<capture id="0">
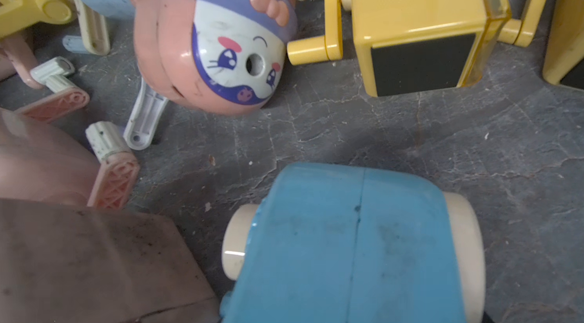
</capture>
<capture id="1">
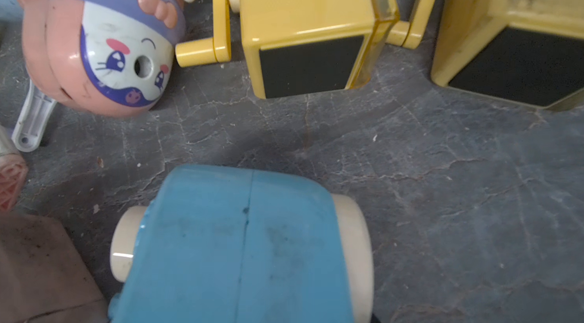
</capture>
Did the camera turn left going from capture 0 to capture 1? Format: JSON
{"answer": "no"}
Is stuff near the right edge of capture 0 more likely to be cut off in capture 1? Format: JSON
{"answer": "no"}
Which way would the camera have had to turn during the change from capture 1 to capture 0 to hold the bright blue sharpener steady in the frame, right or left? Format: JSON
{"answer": "right"}
